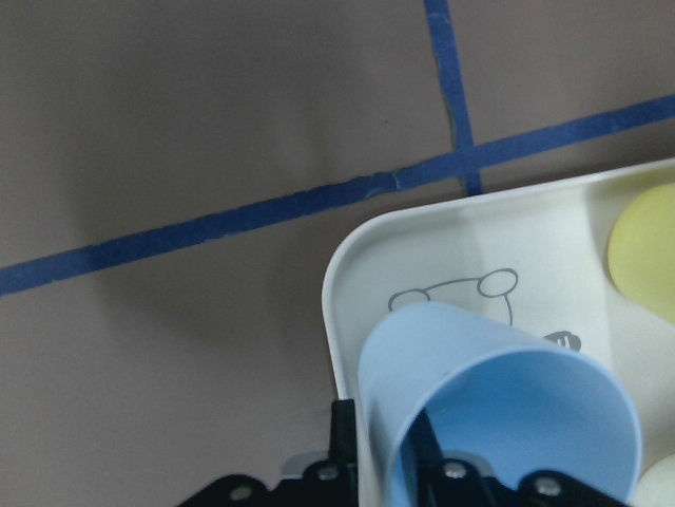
Right now, the cup at (497, 424) is 55 mm from the gripper tips.
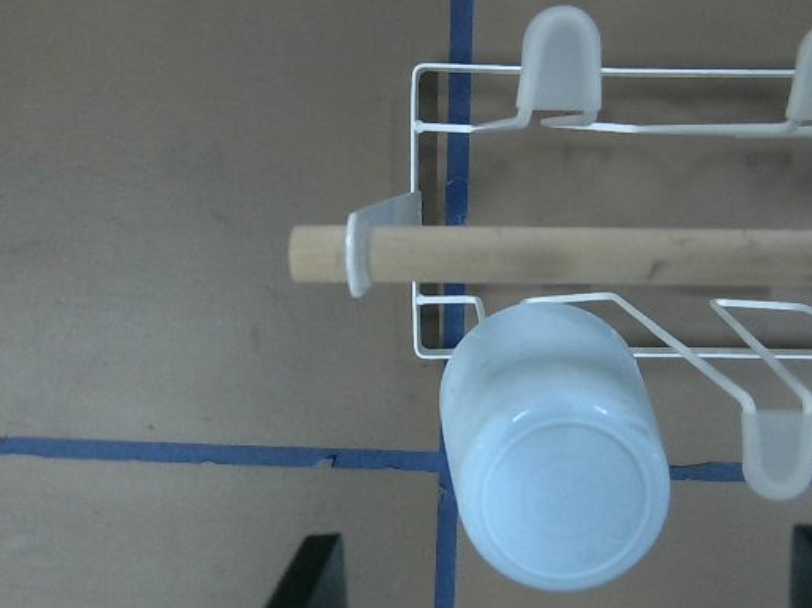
Right now, the IKEA cup at (552, 480) is 31 mm from the gripper tips.
